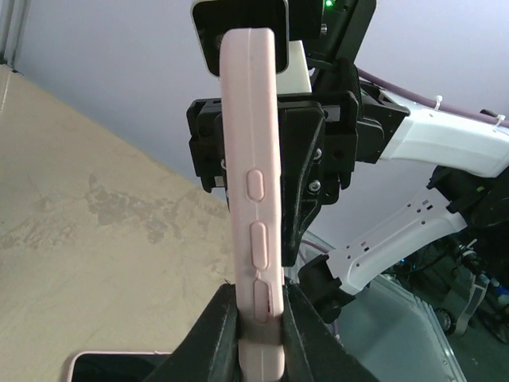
Q1. Left or right: where is the phone seen at <91, 366> relative to the jaws?
A1. For the phone seen at <91, 366>, it's left.

Q2. Where do I need to move, side to side and up and down, to be pointing at the pale pink soft case seen at <248, 56>? A rough figure will do.
A2. The move is 0 cm to the left and 7 cm up.

Q3. Say whether I should move up or down, in my camera's view, to point at the phone seen at <91, 366>.
A3. The gripper should go down.

Q4. How much more must the gripper move forward for its fingers to be level with the phone seen at <91, 366>? A rough figure will do.
A4. About 15 cm, forward only.

